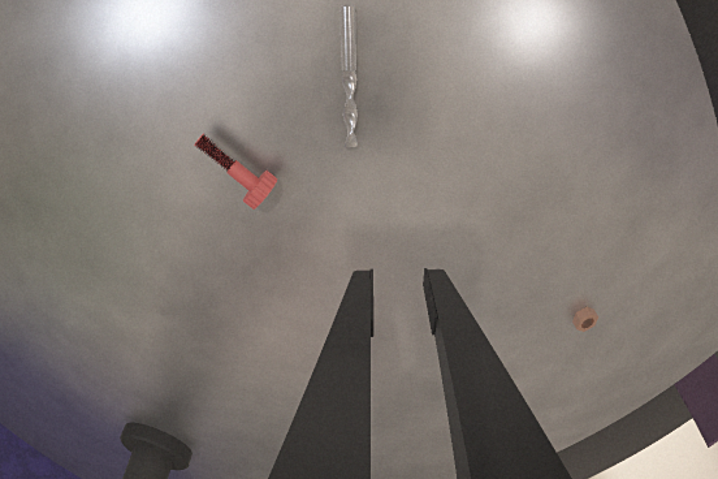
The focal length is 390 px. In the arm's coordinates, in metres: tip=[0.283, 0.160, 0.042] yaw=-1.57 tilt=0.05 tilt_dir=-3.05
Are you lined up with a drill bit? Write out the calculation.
Drill bit: pixel (349, 69)
Going straight down, the gripper lands at: (388, 184)
Gap right in the image: about -0.018 m
Gap up in the image: about 0.059 m
Image right, in the arm's axes = (cos(yaw), sin(yaw)) = (cos(-1.57), sin(-1.57)) = (0.001, -1.000)
Image up, in the arm's axes = (-sin(yaw), cos(yaw)) = (1.000, 0.001)
Move = gap right * image right + gap up * image up = -0.018 * (0.001, -1.000) + 0.059 * (1.000, 0.001) = (0.059, 0.018) m
Target = tip + move = (0.283, 0.160) + (0.059, 0.018) = (0.342, 0.178) m
Distance to move = sqrt(0.059^2 + 0.018^2) = 0.062 m
Lined up (within 0.02 m)? 0.062 >= 0.02, so no
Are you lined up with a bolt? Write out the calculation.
Bolt: pixel (239, 173)
Going straight down, the gripper lands at: (388, 184)
Gap right in the image: about -0.071 m
Gap up in the image: about 0.013 m
Image right, in the arm's axes = (cos(yaw), sin(yaw)) = (cos(-1.57), sin(-1.57)) = (0.001, -1.000)
Image up, in the arm's axes = (-sin(yaw), cos(yaw)) = (1.000, 0.001)
Move = gap right * image right + gap up * image up = -0.071 * (0.001, -1.000) + 0.013 * (1.000, 0.001) = (0.013, 0.071) m
Target = tip + move = (0.283, 0.160) + (0.013, 0.071) = (0.296, 0.231) m
Distance to move = sqrt(0.013^2 + 0.071^2) = 0.072 m
Lined up (within 0.02 m)? 0.072 >= 0.02, so no
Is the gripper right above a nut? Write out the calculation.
Nut: pixel (587, 315)
Going straight down, the gripper lands at: (388, 184)
Gap right in the image: about 0.143 m
Gap up in the image: about -0.099 m
Image right, in the arm's axes = (cos(yaw), sin(yaw)) = (cos(-1.57), sin(-1.57)) = (0.001, -1.000)
Image up, in the arm's axes = (-sin(yaw), cos(yaw)) = (1.000, 0.001)
Move = gap right * image right + gap up * image up = 0.143 * (0.001, -1.000) + (-0.099) * (1.000, 0.001) = (-0.099, -0.143) m
Target = tip + move = (0.283, 0.160) + (-0.099, -0.143) = (0.184, 0.017) m
Distance to move = sqrt((-0.099)^2 + (-0.143)^2) = 0.174 m
Lined up (within 0.02 m)? 0.174 >= 0.02, so no
